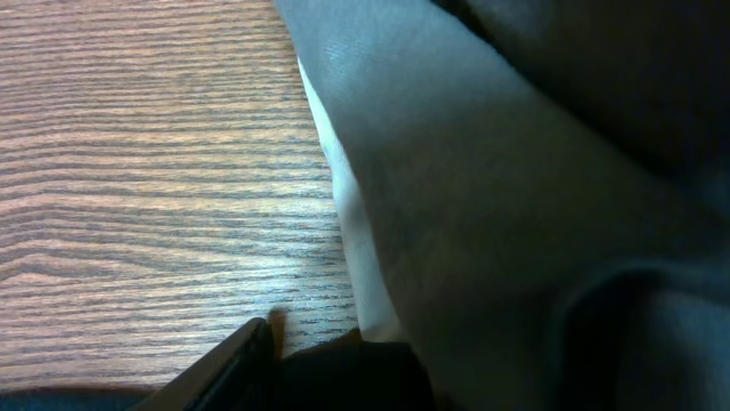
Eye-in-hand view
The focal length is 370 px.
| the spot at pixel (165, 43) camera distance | 12.2 cm |
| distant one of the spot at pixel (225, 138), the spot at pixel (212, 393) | the spot at pixel (225, 138) |
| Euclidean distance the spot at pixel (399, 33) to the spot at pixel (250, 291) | 9.0 cm |
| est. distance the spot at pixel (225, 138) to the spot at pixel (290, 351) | 6.6 cm |
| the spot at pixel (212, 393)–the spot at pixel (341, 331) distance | 4.6 cm |
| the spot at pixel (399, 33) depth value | 11.5 cm |
